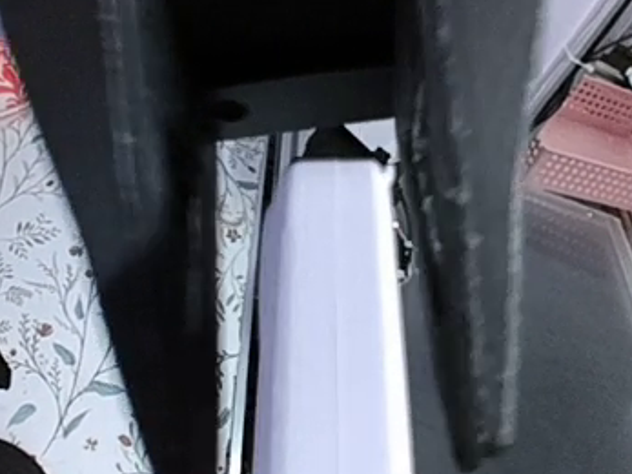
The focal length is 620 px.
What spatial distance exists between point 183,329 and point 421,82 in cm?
4.1

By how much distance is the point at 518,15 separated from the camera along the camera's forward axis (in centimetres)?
7.1

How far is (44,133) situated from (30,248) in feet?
1.54

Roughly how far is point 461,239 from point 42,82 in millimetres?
55

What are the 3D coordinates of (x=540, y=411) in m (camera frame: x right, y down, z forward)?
(0.226, 0.177, 0.584)

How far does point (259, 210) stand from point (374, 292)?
56.7 cm

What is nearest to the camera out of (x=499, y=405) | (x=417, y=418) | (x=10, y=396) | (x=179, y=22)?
(x=499, y=405)

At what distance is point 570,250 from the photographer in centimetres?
77.5

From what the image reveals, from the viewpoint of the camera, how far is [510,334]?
0.07 m

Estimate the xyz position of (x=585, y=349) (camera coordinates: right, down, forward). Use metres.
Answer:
(0.312, 0.131, 0.667)

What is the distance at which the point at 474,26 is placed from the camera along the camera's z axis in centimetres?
7.1

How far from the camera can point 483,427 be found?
69 mm

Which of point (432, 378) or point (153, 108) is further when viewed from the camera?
point (432, 378)

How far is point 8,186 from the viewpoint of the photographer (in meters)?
0.52

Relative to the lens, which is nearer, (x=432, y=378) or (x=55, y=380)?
(x=55, y=380)

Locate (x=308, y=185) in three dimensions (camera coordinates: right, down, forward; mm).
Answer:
(-1, -5, 63)

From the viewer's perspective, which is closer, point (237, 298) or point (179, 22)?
point (179, 22)

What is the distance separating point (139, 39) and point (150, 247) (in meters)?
0.03

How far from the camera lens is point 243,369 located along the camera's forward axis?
50.1 cm

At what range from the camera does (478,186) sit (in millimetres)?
70

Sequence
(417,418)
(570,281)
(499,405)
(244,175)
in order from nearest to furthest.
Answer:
(499,405) < (417,418) < (244,175) < (570,281)

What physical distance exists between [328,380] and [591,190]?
0.88m

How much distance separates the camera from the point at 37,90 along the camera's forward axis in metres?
0.07
